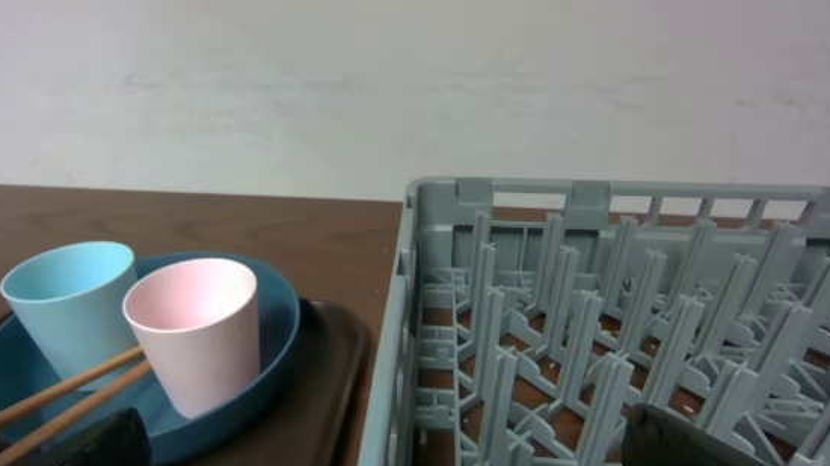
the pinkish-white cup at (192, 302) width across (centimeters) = 6
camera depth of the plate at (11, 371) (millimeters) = 309
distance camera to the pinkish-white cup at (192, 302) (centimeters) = 31
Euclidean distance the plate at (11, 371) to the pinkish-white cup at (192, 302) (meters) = 0.12
